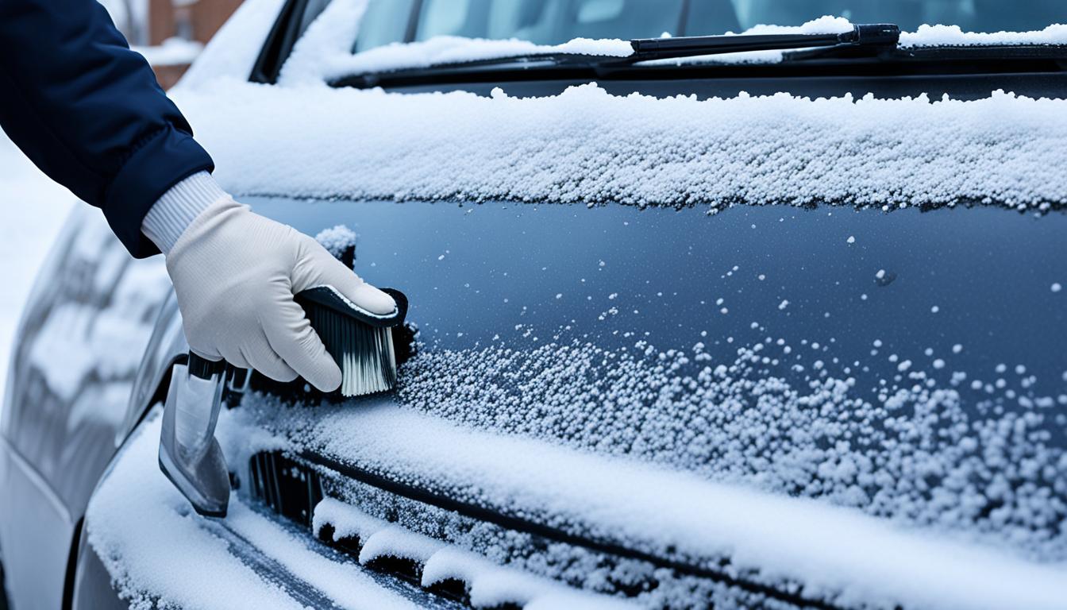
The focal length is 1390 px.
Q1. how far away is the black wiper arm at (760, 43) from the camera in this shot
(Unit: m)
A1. 1.149

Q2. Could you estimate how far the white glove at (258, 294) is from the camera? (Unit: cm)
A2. 109.5

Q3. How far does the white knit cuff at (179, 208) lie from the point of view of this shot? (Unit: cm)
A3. 114.9

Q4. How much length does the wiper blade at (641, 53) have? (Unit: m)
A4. 0.489

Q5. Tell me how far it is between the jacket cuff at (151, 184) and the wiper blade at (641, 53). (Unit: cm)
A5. 42.9

